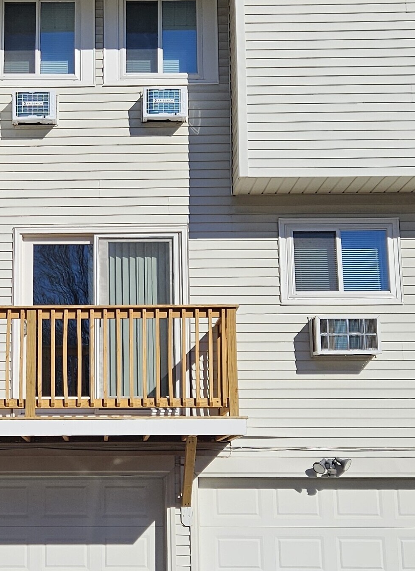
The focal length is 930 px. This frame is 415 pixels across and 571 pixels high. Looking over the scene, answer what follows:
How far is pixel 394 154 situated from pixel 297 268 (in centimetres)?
147

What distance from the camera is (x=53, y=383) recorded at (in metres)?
7.95

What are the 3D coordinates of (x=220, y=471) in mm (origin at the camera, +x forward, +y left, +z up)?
(9118, -125, -1784)

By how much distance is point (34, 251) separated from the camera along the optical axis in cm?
944

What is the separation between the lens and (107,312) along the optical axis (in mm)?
8255

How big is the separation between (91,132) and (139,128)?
0.51 m

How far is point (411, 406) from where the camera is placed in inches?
365

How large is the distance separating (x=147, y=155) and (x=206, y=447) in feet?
9.82

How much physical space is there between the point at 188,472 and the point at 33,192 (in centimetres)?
318

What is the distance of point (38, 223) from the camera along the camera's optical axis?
937 cm

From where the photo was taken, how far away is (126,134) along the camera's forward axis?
31.4ft

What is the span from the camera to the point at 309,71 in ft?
30.2

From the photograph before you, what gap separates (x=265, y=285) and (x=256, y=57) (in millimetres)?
2271

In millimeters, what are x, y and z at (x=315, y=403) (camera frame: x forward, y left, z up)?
(9243, -1045, -1143)

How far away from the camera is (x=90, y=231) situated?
30.7ft

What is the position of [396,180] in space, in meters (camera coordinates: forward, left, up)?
(9.14, -1.84, 1.02)

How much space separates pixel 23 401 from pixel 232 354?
1.89 meters

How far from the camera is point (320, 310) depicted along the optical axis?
30.8ft
